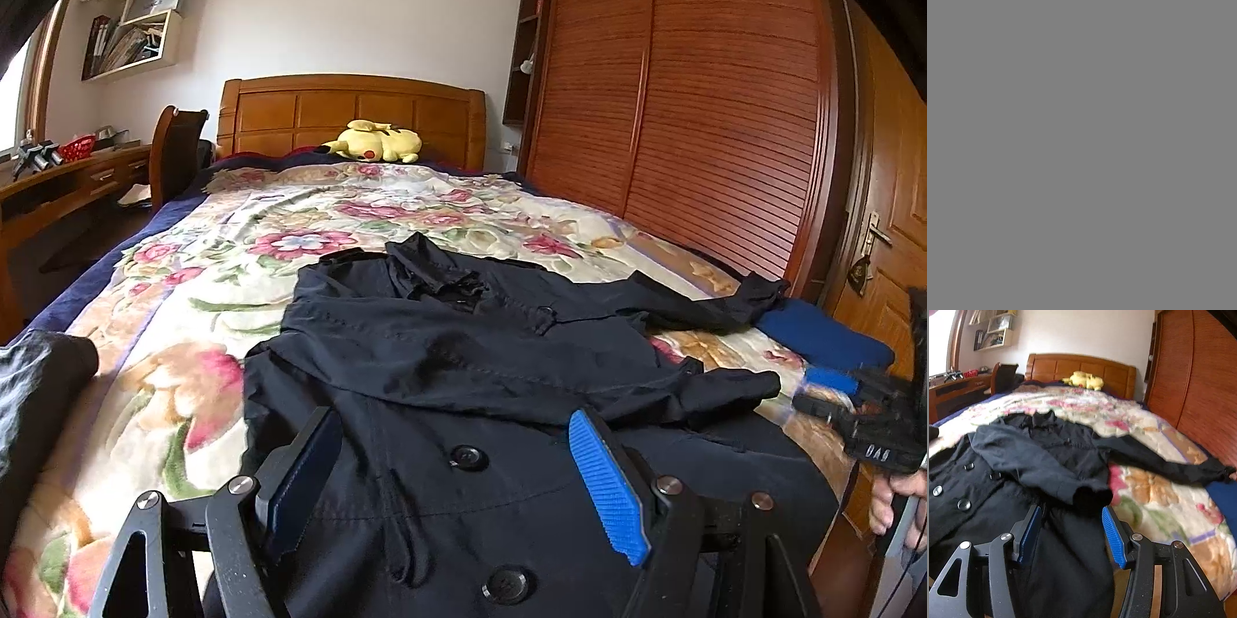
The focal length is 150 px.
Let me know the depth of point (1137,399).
174.8 cm.
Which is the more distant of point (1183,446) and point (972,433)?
Point (1183,446).
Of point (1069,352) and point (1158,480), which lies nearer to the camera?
Point (1158,480).
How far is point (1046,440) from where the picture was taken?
40.5 cm.
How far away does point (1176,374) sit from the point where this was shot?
82.4 cm.
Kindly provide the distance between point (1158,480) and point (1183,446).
31.4 cm.
